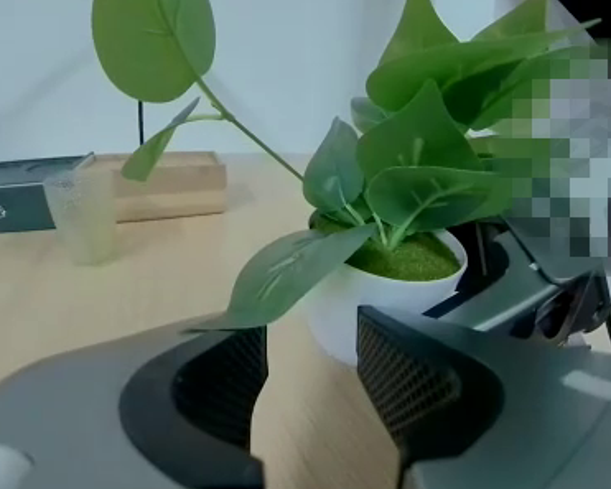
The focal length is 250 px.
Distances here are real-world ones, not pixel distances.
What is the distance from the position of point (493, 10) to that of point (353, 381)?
1.50 m

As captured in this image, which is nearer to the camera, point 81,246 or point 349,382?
point 349,382

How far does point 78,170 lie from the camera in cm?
25.9

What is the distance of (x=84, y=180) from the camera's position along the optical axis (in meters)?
0.20

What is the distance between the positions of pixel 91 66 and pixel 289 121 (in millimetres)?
661

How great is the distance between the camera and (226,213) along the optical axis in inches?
14.99

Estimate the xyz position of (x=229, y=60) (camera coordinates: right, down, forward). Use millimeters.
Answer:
(-245, -569, 624)

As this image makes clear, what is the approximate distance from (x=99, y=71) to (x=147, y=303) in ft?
2.41

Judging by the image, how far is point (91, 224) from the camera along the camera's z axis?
0.21m

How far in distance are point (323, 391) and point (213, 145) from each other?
2.551 feet

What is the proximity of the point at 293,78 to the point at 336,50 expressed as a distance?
0.21m

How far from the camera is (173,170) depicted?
0.31 m

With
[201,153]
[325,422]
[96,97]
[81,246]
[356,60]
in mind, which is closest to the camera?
[325,422]

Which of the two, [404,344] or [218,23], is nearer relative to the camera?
[404,344]

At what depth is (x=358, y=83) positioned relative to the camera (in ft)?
2.76

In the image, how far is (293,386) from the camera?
16.8 centimetres

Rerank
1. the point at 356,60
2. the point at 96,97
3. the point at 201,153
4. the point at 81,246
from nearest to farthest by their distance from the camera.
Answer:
the point at 81,246 < the point at 201,153 < the point at 96,97 < the point at 356,60

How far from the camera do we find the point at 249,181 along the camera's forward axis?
532 millimetres

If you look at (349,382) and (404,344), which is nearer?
(404,344)

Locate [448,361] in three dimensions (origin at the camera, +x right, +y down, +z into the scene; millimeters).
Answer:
(36, 31, 58)

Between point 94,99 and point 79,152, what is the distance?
164 mm

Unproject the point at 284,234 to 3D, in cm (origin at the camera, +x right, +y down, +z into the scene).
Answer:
(-3.0, -1.3, 34.5)

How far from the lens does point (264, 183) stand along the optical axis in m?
0.53
